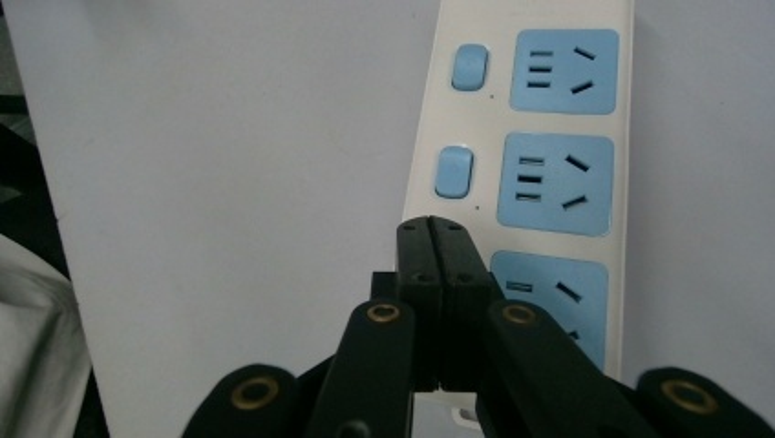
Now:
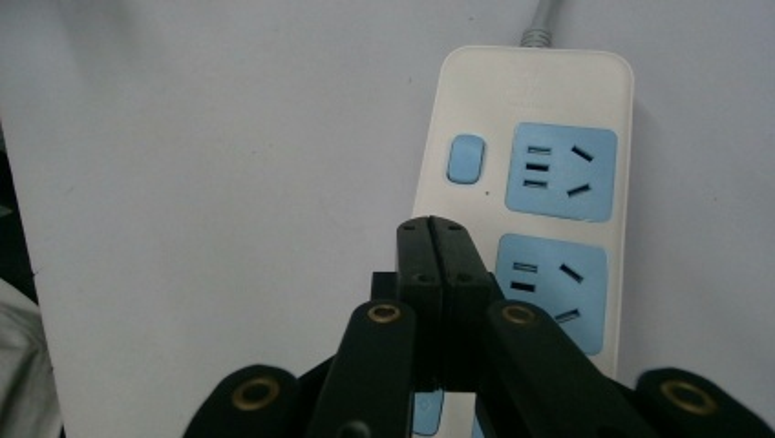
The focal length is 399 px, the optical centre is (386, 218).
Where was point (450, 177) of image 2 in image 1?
[455, 87]
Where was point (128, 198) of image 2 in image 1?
[145, 144]
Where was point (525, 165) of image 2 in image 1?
[528, 68]
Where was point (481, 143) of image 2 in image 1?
[484, 51]
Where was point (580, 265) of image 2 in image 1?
[585, 155]
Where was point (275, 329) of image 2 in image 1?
[288, 254]
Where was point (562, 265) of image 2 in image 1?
[567, 156]
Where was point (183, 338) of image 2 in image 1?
[200, 268]
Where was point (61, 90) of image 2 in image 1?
[78, 51]
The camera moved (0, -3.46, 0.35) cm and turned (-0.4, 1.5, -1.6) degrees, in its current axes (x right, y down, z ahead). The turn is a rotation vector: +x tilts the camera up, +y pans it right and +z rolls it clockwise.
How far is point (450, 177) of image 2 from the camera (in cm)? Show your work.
Same point in image 1: (455, 87)
Lens distortion: small
With the camera's turn undone = (455, 87) rotated by (0.4, -1.5, 1.6) degrees = (448, 86)
Parallax in y = 86 − 177 = -91 px
Pixels from centre = 86 − 218 = -132 px
Depth = (focal length × move down − pixels from centre × move ahead) ÷ parallax = (399 × (-3.46) − (-132) × 0.35) ÷ (-91) = (-1380.54 − (-46.2)) ÷ (-91) = -1334.34 ÷ (-91) = 14.7 cm
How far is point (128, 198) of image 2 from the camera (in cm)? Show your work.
Same point in image 1: (145, 144)
Lens distortion: small
With the camera's turn undone = (145, 144) rotated by (0.4, -1.5, 1.6) degrees = (132, 133)
Parallax in y = 133 − 198 = -65 px
Pixels from centre = 133 − 218 = -85 px
Depth = (focal length × move down − pixels from centre × move ahead) ÷ parallax = (399 × (-3.46) − (-85) × 0.35) ÷ (-65) = (-1380.54 − (-29.75)) ÷ (-65) = -1350.79 ÷ (-65) = 20.8 cm
